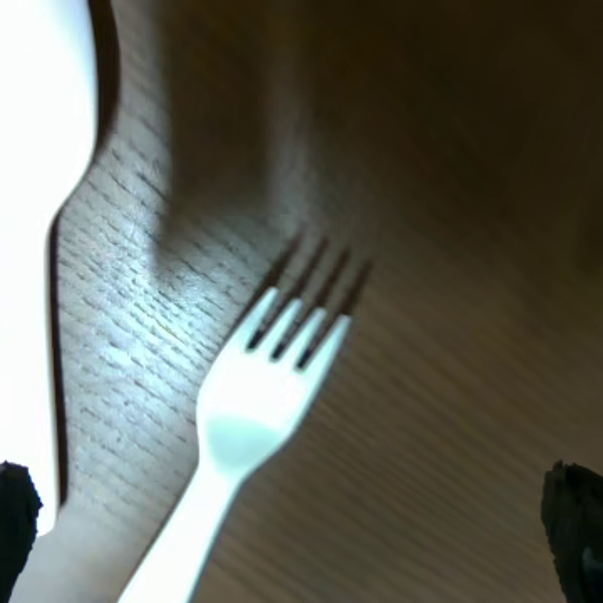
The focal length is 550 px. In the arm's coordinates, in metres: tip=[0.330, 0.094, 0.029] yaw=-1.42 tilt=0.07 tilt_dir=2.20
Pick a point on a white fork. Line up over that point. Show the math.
White fork: at (258, 391)
Going straight down, the gripper lands at: (290, 371)
Offset right in the image ≈ -0.007 m
Offset up in the image ≈ -0.007 m
Image right, in the arm's axes = (cos(yaw), sin(yaw)) = (cos(-1.42), sin(-1.42)) = (0.150, -0.989)
Image up, in the arm's axes = (-sin(yaw), cos(yaw)) = (0.989, 0.150)
Move = offset right * image right + offset up * image up = -0.007 * (0.150, -0.989) + (-0.007) * (0.989, 0.150) = (-0.008, 0.006) m
Target = tip + move = (0.330, 0.094) + (-0.008, 0.006) = (0.322, 0.100) m
Length of the move = sqrt((-0.008)^2 + 0.006^2) = 0.010 m
Already lined up (within 0.02 m)? 0.010 < 0.02, so yes
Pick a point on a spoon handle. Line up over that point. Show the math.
Spoon handle: at (20, 399)
Going straight down, the gripper lands at: (290, 371)
Offset right in the image ≈ -0.070 m
Offset up in the image ≈ -0.016 m
Image right, in the arm's axes = (cos(yaw), sin(yaw)) = (cos(-1.42), sin(-1.42)) = (0.150, -0.989)
Image up, in the arm's axes = (-sin(yaw), cos(yaw)) = (0.989, 0.150)
Move = offset right * image right + offset up * image up = -0.070 * (0.150, -0.989) + (-0.016) * (0.989, 0.150) = (-0.026, 0.067) m
Target = tip + move = (0.330, 0.094) + (-0.026, 0.067) = (0.304, 0.161) m
Length of the move = sqrt((-0.026)^2 + 0.067^2) = 0.072 m
Already lined up (within 0.02 m)? 0.072 >= 0.02, so no
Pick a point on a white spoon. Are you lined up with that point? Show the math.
White spoon: at (5, 74)
Going straight down, the gripper lands at: (290, 371)
Offset right in the image ≈ -0.054 m
Offset up in the image ≈ 0.064 m
Image right, in the arm's axes = (cos(yaw), sin(yaw)) = (cos(-1.42), sin(-1.42)) = (0.150, -0.989)
Image up, in the arm's axes = (-sin(yaw), cos(yaw)) = (0.989, 0.150)
Move = offset right * image right + offset up * image up = -0.054 * (0.150, -0.989) + 0.064 * (0.989, 0.150) = (0.055, 0.063) m
Target = tip + move = (0.330, 0.094) + (0.055, 0.063) = (0.385, 0.157) m
Length of the move = sqrt(0.055^2 + 0.063^2) = 0.084 m
Lined up (within 0.02 m)? 0.084 >= 0.02, so no
